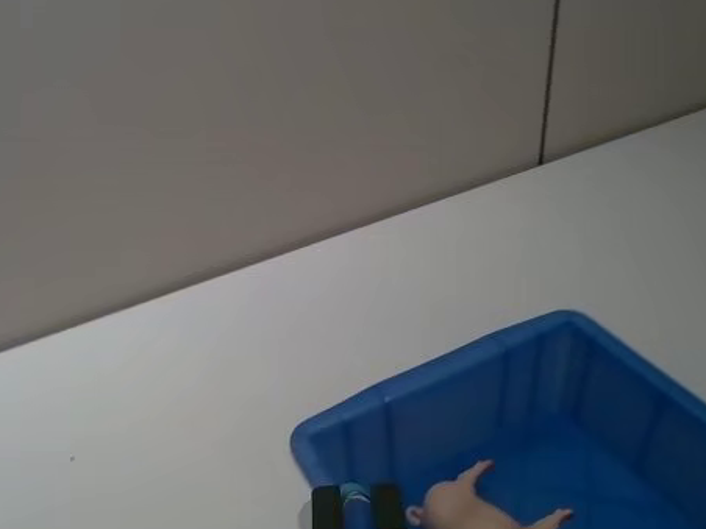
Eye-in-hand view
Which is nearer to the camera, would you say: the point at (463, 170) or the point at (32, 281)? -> The point at (32, 281)
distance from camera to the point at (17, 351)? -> 0.454m
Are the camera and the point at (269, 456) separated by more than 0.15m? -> Yes
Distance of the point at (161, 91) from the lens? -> 0.434m
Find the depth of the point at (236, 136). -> 0.478m
